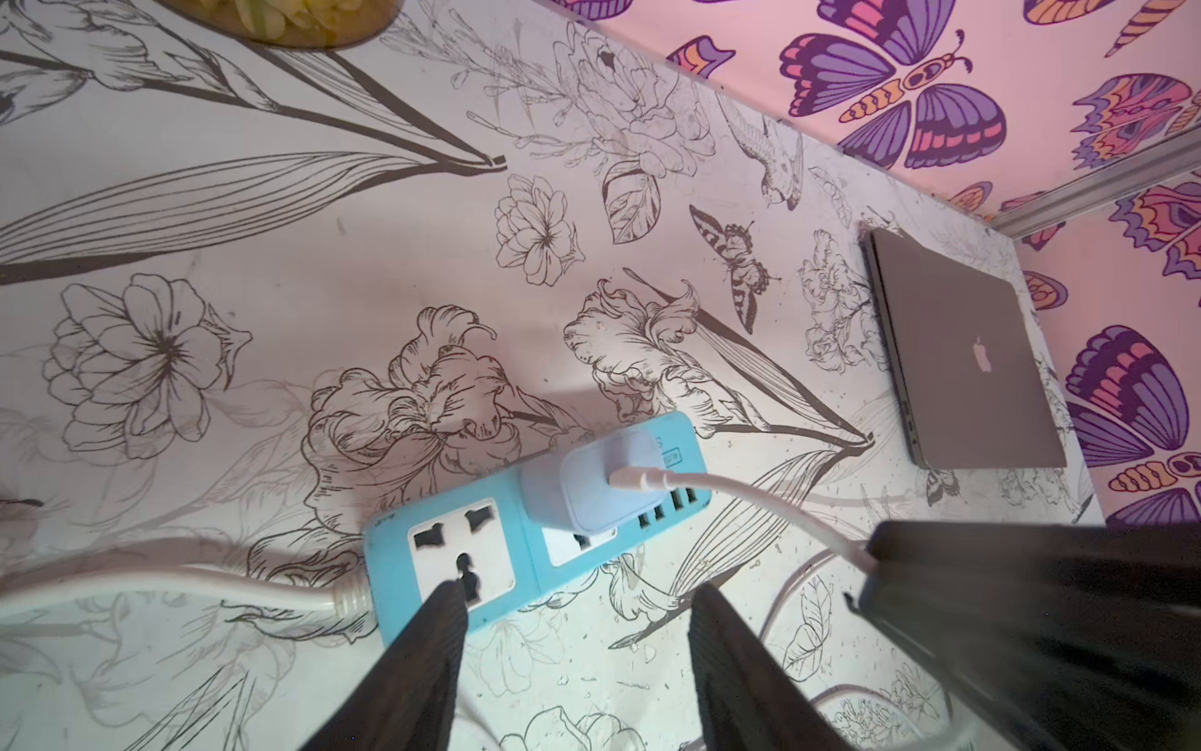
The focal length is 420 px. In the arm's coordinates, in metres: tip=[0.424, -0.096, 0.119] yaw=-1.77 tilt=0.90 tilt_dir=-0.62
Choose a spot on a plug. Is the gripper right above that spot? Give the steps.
Plug: pixel (573, 502)
Where the gripper would land: (488, 573)
Error right in the image ≈ 0.015 m
Error up in the image ≈ 0.022 m
Image right, in the arm's axes = (cos(yaw), sin(yaw)) = (cos(-1.77), sin(-1.77)) = (-0.198, -0.980)
Image up, in the arm's axes = (-sin(yaw), cos(yaw)) = (0.980, -0.198)
Move = error right × image right + error up × image up = 0.015 × (-0.198, -0.980) + 0.022 × (0.980, -0.198) = (0.019, -0.019) m
New position = tip + move = (0.424, -0.096) + (0.019, -0.019) = (0.443, -0.115) m
Length of the move = √(0.019² + (-0.019)²) = 0.027 m
Lined up (within 0.02 m)? 0.027 ≥ 0.02, so no
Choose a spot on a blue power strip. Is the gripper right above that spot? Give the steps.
Blue power strip: pixel (465, 536)
Where the gripper would land: (488, 573)
Error right in the image ≈ -0.010 m
Error up in the image ≈ 0.012 m
Image right, in the arm's axes = (cos(yaw), sin(yaw)) = (cos(-1.77), sin(-1.77)) = (-0.198, -0.980)
Image up, in the arm's axes = (-sin(yaw), cos(yaw)) = (0.980, -0.198)
Move = error right × image right + error up × image up = -0.010 × (-0.198, -0.980) + 0.012 × (0.980, -0.198) = (0.014, 0.007) m
New position = tip + move = (0.424, -0.096) + (0.014, 0.007) = (0.438, -0.089) m
Length of the move = √(0.014² + 0.007²) = 0.016 m
Lined up (within 0.02 m)? 0.016 < 0.02, so yes
